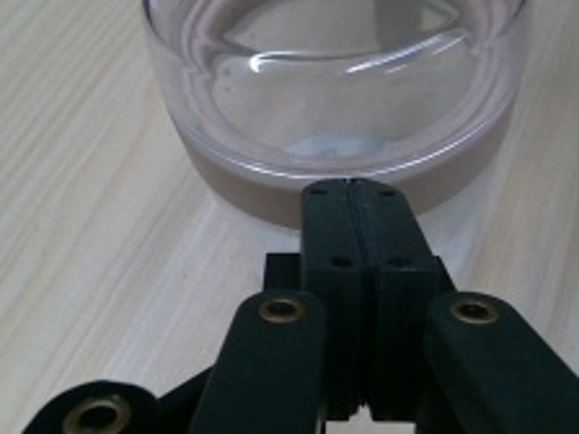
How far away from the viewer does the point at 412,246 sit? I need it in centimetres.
about 8.8 centimetres
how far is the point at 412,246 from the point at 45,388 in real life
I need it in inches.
about 6.2 inches
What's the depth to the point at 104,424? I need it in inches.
about 2.5 inches
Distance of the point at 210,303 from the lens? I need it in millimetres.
about 200 millimetres
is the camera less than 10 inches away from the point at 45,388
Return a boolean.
true
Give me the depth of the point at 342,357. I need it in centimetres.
about 8.3 centimetres
